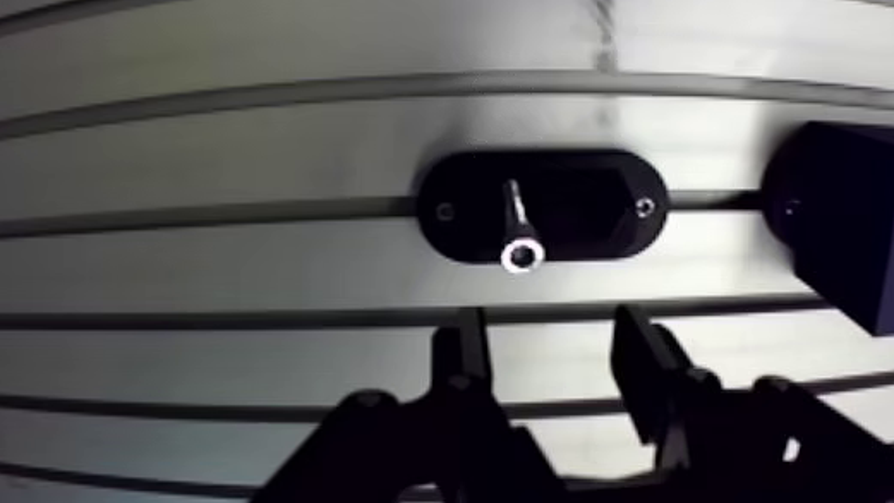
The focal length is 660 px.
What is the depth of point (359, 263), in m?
0.282
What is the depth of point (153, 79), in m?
0.256
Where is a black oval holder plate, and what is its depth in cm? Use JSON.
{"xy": [585, 184], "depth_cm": 25.7}
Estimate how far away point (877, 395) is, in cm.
30.3
